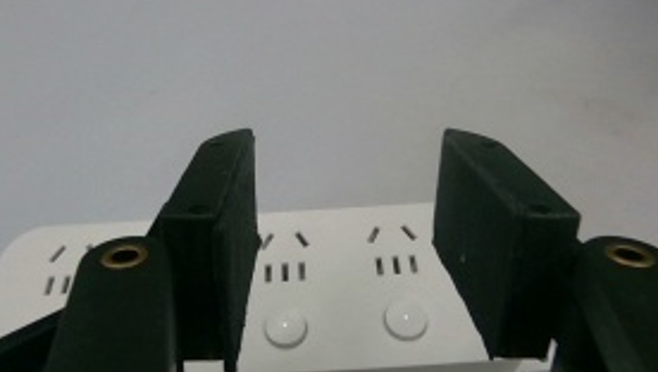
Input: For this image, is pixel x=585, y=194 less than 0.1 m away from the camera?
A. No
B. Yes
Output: A
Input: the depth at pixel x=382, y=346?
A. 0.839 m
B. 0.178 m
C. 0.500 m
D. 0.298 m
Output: B
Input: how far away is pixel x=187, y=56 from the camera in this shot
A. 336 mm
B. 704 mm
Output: A
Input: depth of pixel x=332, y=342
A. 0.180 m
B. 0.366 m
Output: A
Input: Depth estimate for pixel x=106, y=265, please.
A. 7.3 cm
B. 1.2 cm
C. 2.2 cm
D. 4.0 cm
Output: A
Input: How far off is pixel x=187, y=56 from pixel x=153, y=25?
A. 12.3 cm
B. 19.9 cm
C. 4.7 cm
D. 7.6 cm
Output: C
